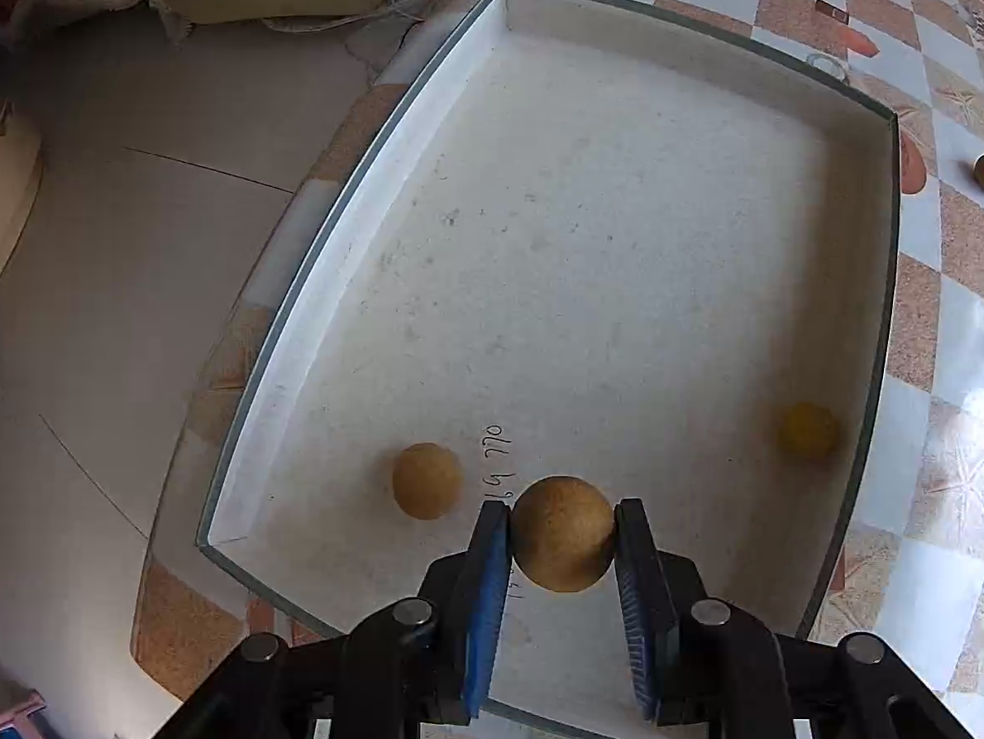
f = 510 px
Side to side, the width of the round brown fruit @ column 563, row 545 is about 2.1 cm.
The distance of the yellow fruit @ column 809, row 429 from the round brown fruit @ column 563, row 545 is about 11.5 cm.
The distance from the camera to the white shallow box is 20.5 cm.
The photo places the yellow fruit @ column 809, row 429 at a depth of 17.2 cm.
